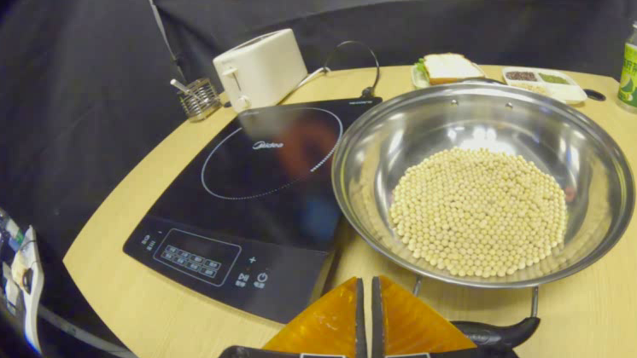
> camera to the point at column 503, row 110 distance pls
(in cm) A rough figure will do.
I'd say 27 centimeters.
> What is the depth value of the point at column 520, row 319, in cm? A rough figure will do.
It's 15 centimeters away.
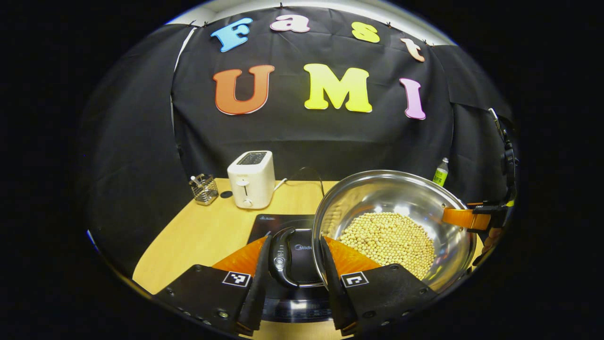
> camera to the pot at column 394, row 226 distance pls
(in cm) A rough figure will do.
I'd say 19 centimeters.
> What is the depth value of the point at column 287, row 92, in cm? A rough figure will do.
It's 61 centimeters away.
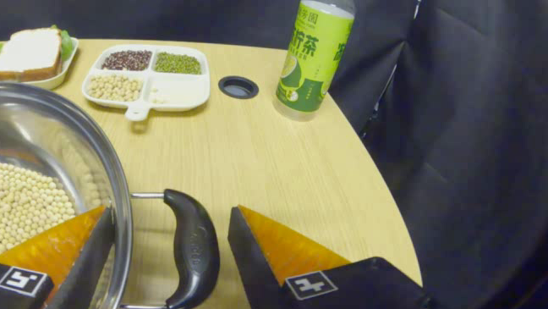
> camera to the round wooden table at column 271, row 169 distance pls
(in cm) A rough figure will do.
I'd say 27 centimeters.
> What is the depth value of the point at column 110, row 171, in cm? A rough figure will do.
It's 13 centimeters away.
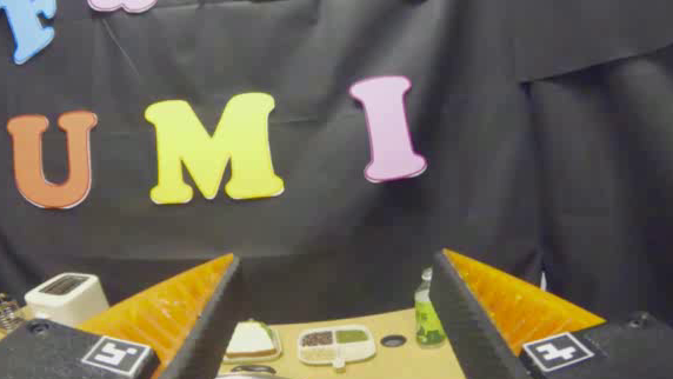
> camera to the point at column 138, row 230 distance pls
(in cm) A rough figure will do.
I'd say 94 centimeters.
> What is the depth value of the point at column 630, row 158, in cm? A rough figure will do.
It's 68 centimeters away.
